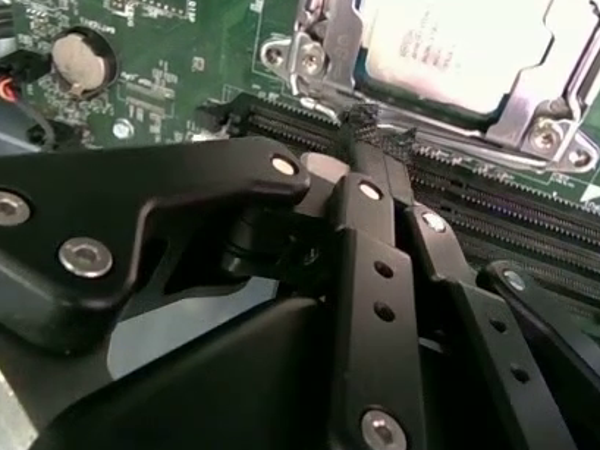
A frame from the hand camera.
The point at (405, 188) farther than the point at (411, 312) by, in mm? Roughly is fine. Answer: 49 mm.
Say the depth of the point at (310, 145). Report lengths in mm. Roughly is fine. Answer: 186 mm.
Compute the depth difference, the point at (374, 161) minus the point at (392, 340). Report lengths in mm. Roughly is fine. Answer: 61 mm.
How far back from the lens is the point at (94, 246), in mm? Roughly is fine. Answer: 74 mm.
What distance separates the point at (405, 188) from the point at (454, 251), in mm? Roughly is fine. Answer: 22 mm.
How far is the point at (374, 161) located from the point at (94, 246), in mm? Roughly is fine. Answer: 80 mm.
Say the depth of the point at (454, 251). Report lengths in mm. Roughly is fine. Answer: 119 mm.
